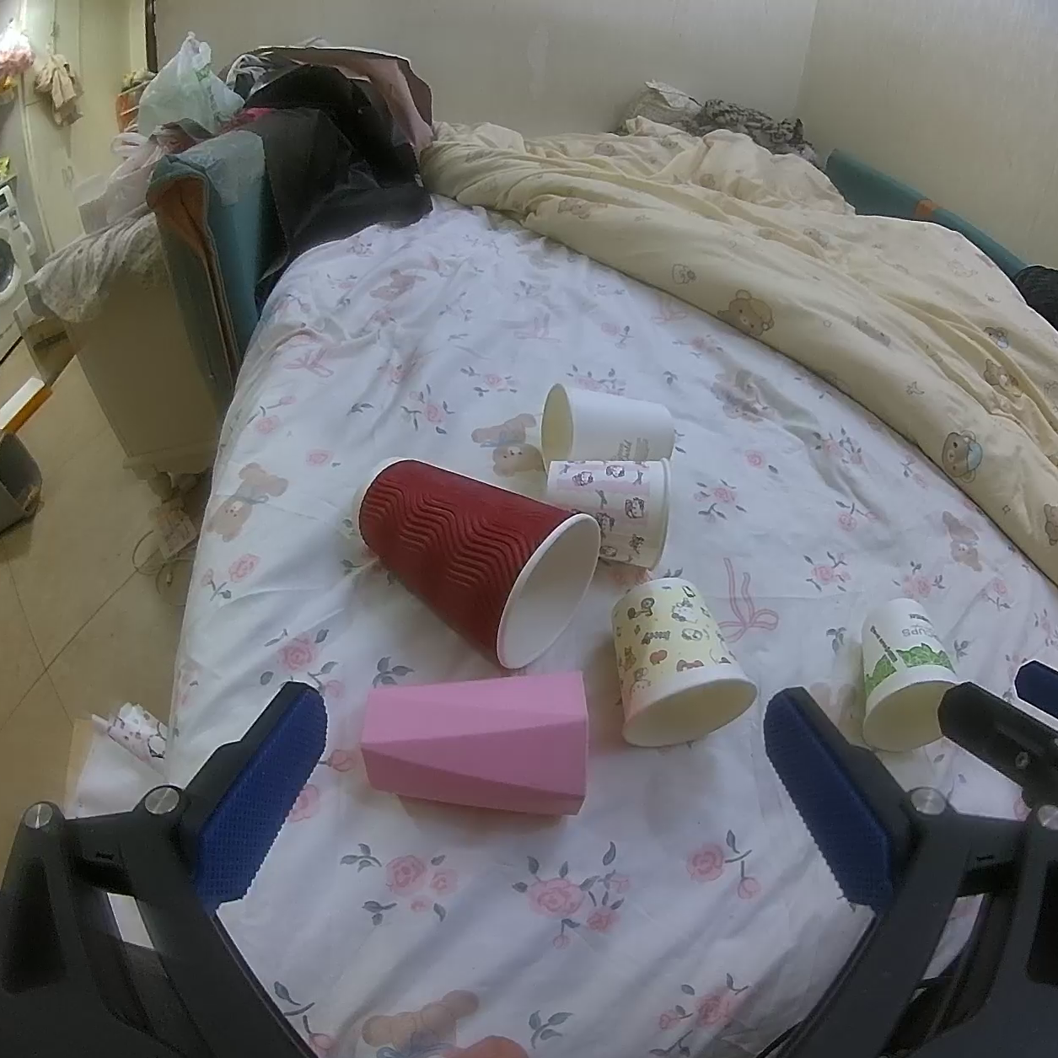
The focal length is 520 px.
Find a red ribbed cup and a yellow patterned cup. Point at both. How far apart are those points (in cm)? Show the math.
Red ribbed cup: at (486, 553), depth ≈ 23.8 cm
Yellow patterned cup: at (683, 686), depth ≈ 21.9 cm
Gap across the image ≈ 10.6 cm
Depth gap = 23.8 − 21.9 = 1.9 cm
Distance = √(gap across the image² + depth gap²) = √(10.6² + 1.9²) = 10.8 cm
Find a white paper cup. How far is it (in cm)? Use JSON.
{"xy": [908, 663], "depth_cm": 23.9}
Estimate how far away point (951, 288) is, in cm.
57.9
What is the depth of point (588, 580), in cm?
29.7
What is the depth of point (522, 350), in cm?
46.8
